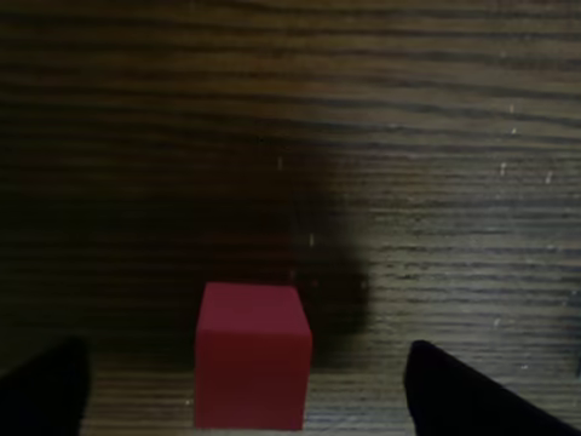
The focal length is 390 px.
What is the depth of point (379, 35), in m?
0.099
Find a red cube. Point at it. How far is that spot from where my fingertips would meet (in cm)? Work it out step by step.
Where the fingertips would meet: at (244, 364), depth ≈ 9.6 cm
Red cube: at (253, 339), depth ≈ 8.7 cm
Ahead = object depth − fingertip depth = 8.7 − 9.6 = -0.9 cm
Right of the fingertips ≈ 0.2 cm
Down from the fingertips ≈ -0.9 cm
Straight-line distance = √(ahead² + right² + down²) = √((-0.9)² + 0.2² + (-0.9)²) = 1.3 cm
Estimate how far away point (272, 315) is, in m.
0.096
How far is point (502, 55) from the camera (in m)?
0.099
